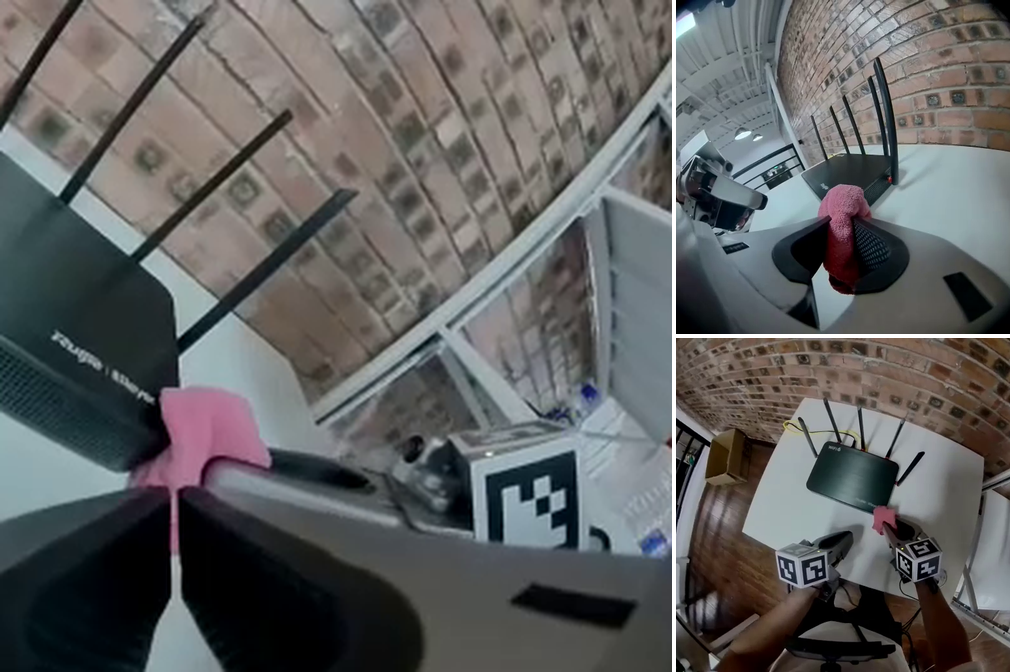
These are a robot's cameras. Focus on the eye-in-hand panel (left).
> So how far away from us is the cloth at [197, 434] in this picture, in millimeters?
roughly 191 millimeters
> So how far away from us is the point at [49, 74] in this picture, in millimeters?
roughly 302 millimeters
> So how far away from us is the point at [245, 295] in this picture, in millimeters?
roughly 292 millimeters
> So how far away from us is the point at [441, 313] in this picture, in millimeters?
roughly 744 millimeters
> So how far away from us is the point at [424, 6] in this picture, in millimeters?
roughly 461 millimeters
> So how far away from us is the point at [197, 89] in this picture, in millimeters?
roughly 401 millimeters
